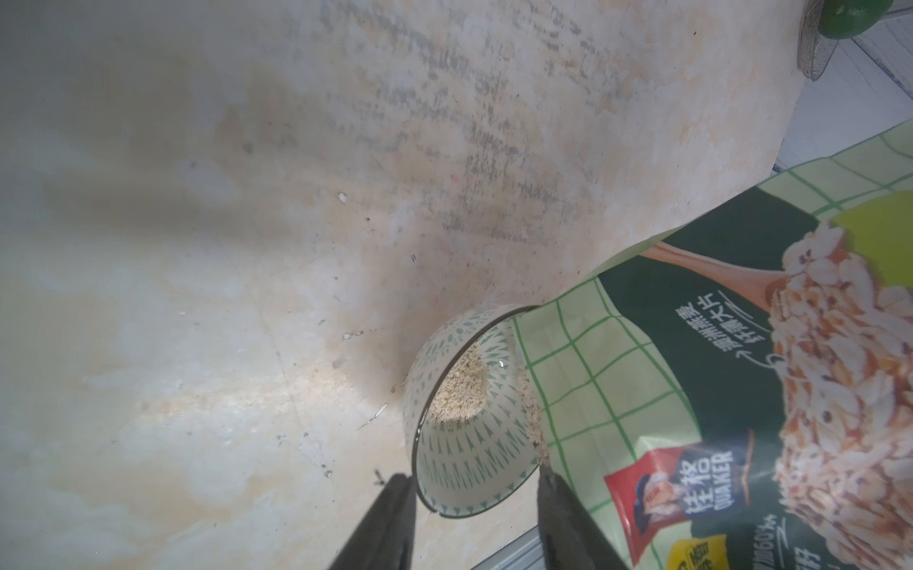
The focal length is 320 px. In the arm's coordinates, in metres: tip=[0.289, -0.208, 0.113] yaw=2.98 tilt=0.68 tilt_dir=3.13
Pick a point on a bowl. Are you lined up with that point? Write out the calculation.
Bowl: pixel (463, 456)
Where the gripper would land if lowered vertically: (347, 346)
Gap right in the image ~ 0.051 m
Gap up in the image ~ -0.077 m
Image right, in the arm's axes = (cos(yaw), sin(yaw)) = (cos(2.98), sin(2.98)) = (-0.987, 0.161)
Image up, in the arm's axes = (-sin(yaw), cos(yaw)) = (-0.161, -0.987)
Move = gap right * image right + gap up * image up = 0.051 * (-0.987, 0.161) + (-0.077) * (-0.161, -0.987) = (-0.038, 0.084) m
Goal = tip + move = (0.289, -0.208) + (-0.038, 0.084) = (0.251, -0.124) m
Length of the move = sqrt((-0.038)**2 + 0.084**2) = 0.092 m
Lined up (within 0.02 m)? 0.092 >= 0.02, so no
